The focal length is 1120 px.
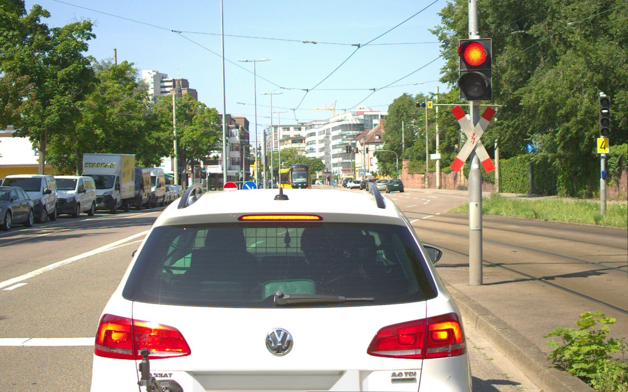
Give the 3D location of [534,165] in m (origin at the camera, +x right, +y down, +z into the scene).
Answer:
(14.02, -1.66, 70.71)

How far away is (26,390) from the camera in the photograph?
800 centimetres

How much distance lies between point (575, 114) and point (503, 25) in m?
7.05

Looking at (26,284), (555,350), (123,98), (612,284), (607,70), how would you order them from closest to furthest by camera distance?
1. (555,350)
2. (612,284)
3. (26,284)
4. (607,70)
5. (123,98)

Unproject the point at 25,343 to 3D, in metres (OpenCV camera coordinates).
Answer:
(-2.61, 1.38, 10.22)

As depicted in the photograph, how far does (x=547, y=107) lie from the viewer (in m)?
53.0

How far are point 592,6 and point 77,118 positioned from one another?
2573 cm

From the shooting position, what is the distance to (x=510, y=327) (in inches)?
397

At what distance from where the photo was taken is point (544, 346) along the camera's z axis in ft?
29.8

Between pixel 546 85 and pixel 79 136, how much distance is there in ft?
92.0

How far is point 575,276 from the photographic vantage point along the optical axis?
15150 mm

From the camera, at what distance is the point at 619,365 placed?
25.6 ft

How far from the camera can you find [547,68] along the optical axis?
55804mm

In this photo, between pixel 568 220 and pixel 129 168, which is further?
pixel 129 168

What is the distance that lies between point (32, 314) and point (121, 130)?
205ft

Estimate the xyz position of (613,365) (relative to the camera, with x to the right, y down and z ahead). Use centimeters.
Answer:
(207, 118, 768)

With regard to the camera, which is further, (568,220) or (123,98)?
(123,98)

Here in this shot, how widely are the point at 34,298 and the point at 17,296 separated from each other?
1.41 feet

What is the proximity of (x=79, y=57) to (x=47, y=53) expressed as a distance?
445cm

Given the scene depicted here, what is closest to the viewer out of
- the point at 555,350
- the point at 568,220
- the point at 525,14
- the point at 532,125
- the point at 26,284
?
the point at 555,350

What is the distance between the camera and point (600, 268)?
16.2m

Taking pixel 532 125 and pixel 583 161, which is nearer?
pixel 583 161

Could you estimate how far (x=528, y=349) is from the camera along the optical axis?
8859 mm
